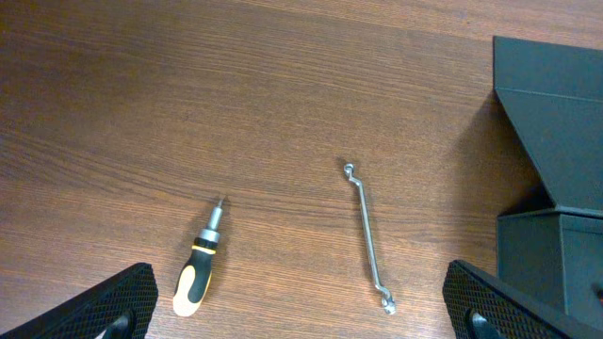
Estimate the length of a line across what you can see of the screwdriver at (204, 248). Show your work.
True size ~ 12.1 cm
Edges: (182, 315), (221, 199)
Size in the image = sqrt((221 - 182)**2 + (315 - 199)**2) = 122 px
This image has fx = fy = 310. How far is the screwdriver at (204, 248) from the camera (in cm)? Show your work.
Distance = focal length * true size / size in the image = 310 * 12.1 / 122 = 30.7 cm
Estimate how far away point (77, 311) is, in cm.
6.4
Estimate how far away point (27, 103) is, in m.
0.36
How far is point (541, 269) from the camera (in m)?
0.28
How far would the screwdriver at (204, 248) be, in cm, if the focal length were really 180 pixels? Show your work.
Distance = focal length * true size / size in the image = 180 * 12.1 / 122 = 17.9 cm
